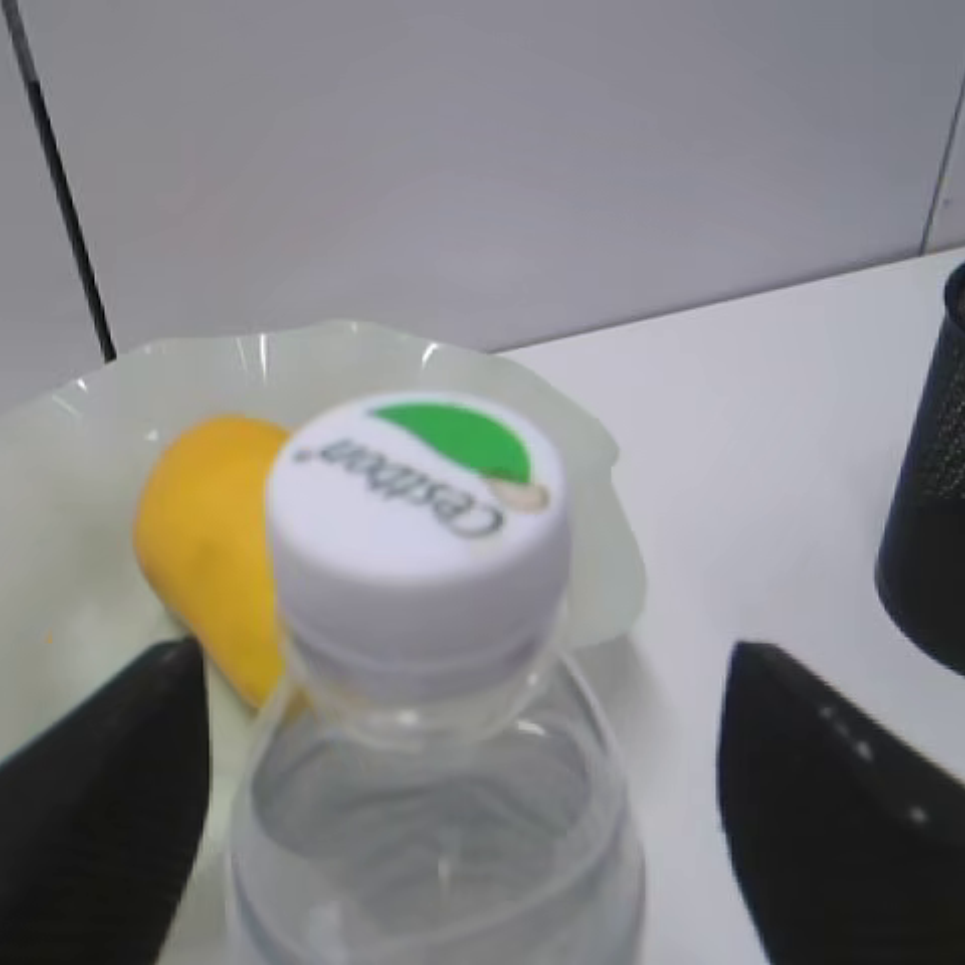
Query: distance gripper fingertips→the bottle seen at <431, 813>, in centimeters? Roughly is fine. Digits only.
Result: 1
